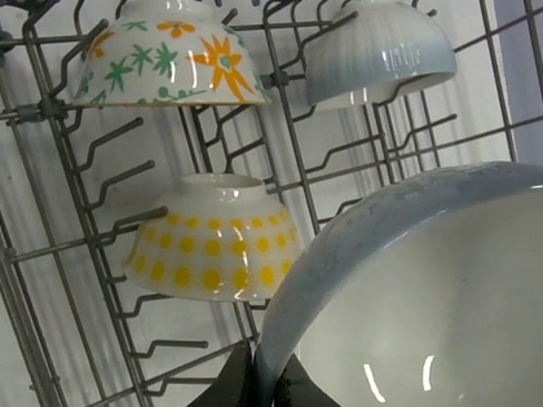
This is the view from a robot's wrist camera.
- the yellow-dotted bowl at (x=224, y=243) vs the large plain white bowl at (x=488, y=304) closest: The large plain white bowl
- Distance (the large plain white bowl at (x=488, y=304), the flowered bowl at (x=166, y=54)): 20.0 centimeters
- the dish rack depth value: 35.8 centimeters
- larger camera distance the top white bowl at (x=391, y=48) or the flowered bowl at (x=166, y=54): The top white bowl
